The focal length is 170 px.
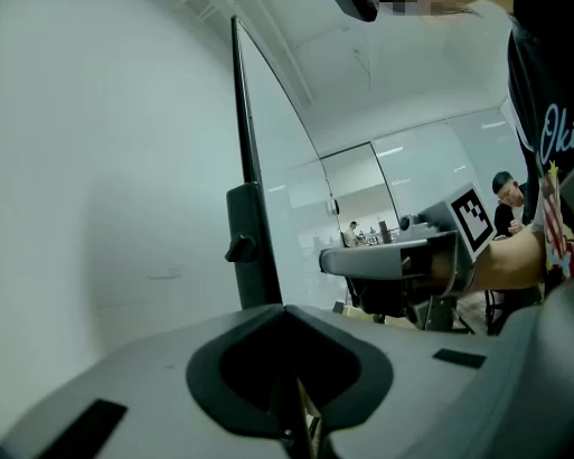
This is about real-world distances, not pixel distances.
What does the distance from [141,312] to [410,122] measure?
3004mm

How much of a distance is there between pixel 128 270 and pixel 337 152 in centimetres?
244.5

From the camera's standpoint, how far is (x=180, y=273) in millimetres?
490

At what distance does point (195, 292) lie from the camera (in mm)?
519

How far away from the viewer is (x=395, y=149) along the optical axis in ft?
6.116

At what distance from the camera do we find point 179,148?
0.584m

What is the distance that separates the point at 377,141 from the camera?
194.5cm

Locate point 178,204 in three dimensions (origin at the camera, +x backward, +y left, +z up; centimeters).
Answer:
(-54.3, 39.3, 8.8)

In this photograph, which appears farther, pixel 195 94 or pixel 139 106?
pixel 195 94

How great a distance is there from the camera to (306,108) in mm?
2294

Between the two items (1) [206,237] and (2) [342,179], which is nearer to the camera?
(1) [206,237]

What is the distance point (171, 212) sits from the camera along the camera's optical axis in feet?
1.673

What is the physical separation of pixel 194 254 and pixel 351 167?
2.216 metres

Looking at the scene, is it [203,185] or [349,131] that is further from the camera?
[349,131]

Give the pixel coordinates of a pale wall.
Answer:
[71, 215]

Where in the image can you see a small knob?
(240,249)

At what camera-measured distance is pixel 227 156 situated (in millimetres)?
893

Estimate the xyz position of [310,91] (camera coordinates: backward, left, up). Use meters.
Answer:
(-2.094, -0.370, 2.083)

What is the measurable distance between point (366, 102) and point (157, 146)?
269.1cm
